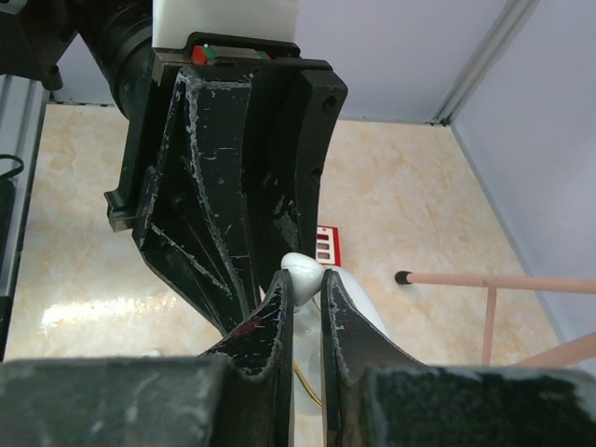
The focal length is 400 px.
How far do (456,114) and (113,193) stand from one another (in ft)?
2.574

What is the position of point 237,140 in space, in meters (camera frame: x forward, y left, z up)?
(0.143, 0.021, 0.029)

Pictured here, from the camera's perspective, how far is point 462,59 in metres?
0.744

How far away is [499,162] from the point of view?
71.8cm

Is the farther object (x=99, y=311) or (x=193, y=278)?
(x=99, y=311)

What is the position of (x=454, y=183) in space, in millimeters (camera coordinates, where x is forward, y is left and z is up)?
(717, -286, 72)

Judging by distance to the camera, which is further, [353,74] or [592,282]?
[353,74]

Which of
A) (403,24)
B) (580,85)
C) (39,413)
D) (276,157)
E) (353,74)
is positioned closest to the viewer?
(39,413)

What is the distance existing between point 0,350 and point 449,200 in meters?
0.645

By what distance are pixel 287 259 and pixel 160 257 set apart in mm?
71

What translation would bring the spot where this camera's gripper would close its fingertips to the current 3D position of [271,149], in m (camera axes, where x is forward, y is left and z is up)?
(0.029, 0.017, 0.054)

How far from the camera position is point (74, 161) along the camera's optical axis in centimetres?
55.3

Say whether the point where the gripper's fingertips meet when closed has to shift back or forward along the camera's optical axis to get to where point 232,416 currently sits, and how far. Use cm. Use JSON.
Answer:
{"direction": "back", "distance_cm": 11.4}

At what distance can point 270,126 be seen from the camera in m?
0.172

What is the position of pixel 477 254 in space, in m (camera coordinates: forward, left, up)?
(0.638, -0.292, -0.051)

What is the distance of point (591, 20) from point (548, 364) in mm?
497

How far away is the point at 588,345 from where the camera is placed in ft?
1.105

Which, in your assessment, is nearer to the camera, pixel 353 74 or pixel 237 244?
pixel 237 244

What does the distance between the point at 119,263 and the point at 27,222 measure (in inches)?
4.64

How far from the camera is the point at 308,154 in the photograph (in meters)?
0.171

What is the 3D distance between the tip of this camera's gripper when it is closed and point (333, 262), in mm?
378

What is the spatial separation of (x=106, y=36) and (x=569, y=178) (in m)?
0.649

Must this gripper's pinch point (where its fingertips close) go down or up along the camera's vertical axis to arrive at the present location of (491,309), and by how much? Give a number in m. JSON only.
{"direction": "down", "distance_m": 0.077}

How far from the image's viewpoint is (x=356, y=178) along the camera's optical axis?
663 mm

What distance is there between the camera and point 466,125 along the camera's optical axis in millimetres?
795

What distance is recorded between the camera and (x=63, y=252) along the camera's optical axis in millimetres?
483

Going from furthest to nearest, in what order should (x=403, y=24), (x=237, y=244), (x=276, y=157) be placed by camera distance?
(x=403, y=24), (x=276, y=157), (x=237, y=244)
